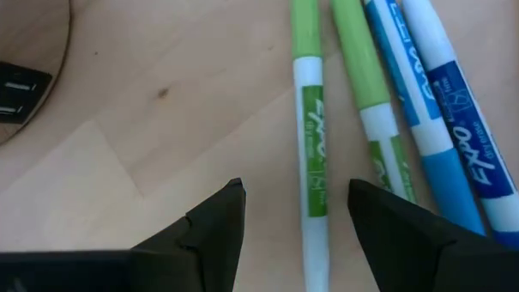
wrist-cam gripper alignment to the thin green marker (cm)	right 0 and up 2
